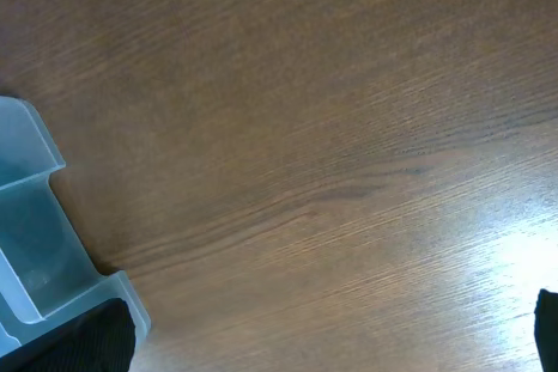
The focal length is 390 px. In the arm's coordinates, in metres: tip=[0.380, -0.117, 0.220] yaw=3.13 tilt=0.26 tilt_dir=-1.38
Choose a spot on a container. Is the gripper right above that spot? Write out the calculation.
Container: at (24, 281)
Going straight down, the gripper lands at: (334, 172)
Offset right in the picture ≈ -0.207 m
Offset up in the picture ≈ -0.064 m
Picture right, in the arm's axes = (cos(yaw), sin(yaw)) = (cos(3.13), sin(3.13)) = (-1.000, 0.012)
Picture up, in the arm's axes = (-sin(yaw), cos(yaw)) = (-0.012, -1.000)
Move = offset right × picture right + offset up × picture up = -0.207 × (-1.000, 0.012) + (-0.064) × (-0.012, -1.000) = (0.208, 0.062) m
New position = tip + move = (0.380, -0.117) + (0.208, 0.062) = (0.588, -0.055) m
Distance to move = √(0.208² + 0.062²) = 0.217 m
Lined up (within 0.02 m)? 0.217 ≥ 0.02, so no
